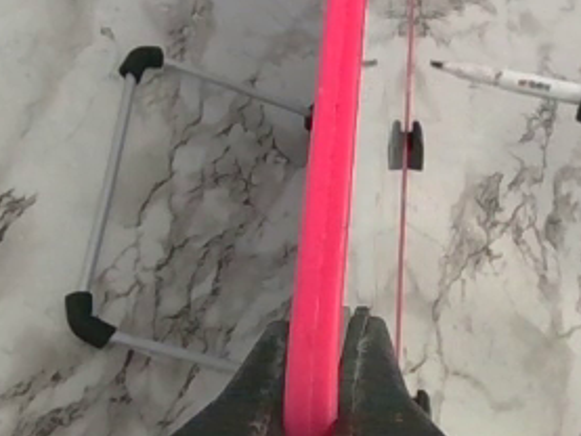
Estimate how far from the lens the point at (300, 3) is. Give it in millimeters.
approximately 540 millimeters
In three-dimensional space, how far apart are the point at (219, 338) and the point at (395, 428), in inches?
approximately 12.4 inches
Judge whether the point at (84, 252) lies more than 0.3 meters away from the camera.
yes
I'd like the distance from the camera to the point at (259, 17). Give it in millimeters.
approximately 514 millimeters
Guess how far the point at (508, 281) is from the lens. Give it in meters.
approximately 0.531 meters
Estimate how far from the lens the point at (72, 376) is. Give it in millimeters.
approximately 363 millimeters
